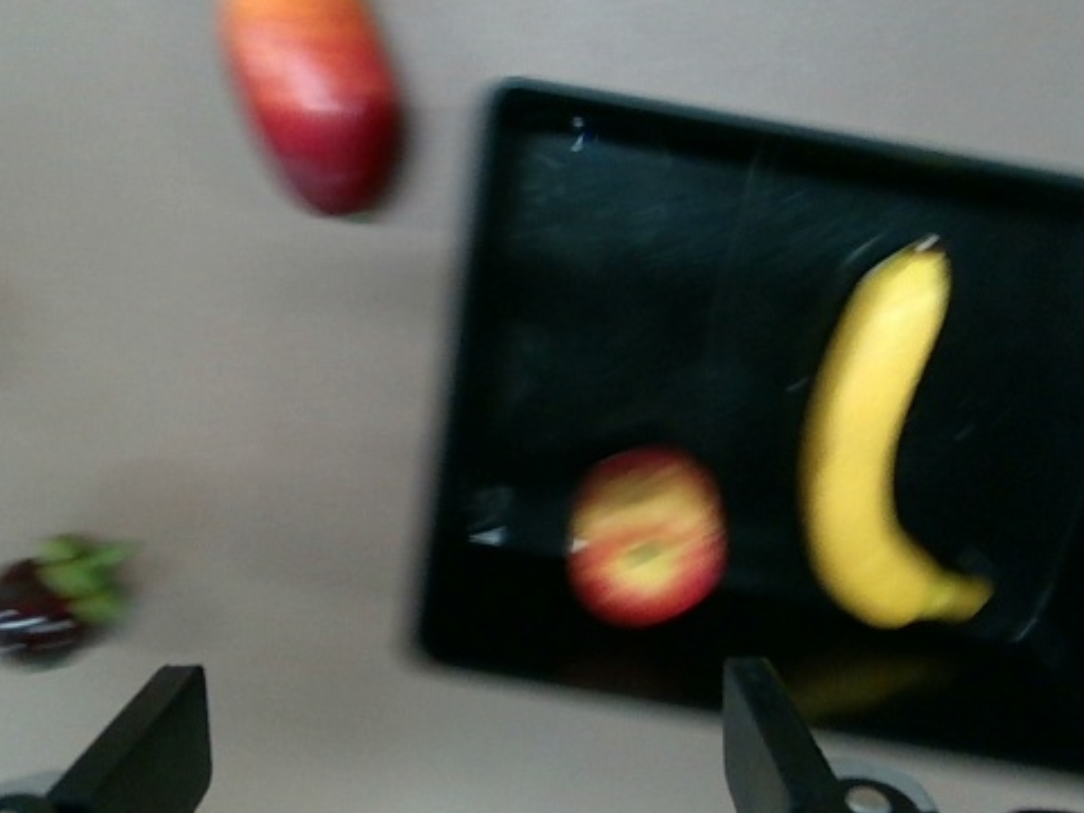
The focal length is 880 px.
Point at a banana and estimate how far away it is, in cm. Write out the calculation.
Position in the image: (868, 561)
Opposite edges: (860, 281), (906, 623)
Span in pixels = sqrt((906 - 860)**2 + (623 - 281)**2) = 345 px
True span ~ 16.9 cm
Distance from the camera = focal length * true span / span in pixels = 880 * 16.9 / 345 = 43.1 cm
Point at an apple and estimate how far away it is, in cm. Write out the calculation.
Position in the image: (647, 520)
Opposite edges: (647, 448), (647, 624)
Span in pixels = 624 - 448 = 176 px
True span ~ 8.1 cm
Distance from the camera = focal length * true span / span in pixels = 880 * 8.1 / 176 = 40.5 cm
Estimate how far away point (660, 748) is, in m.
0.49
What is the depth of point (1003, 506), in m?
0.43
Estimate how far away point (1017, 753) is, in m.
0.36
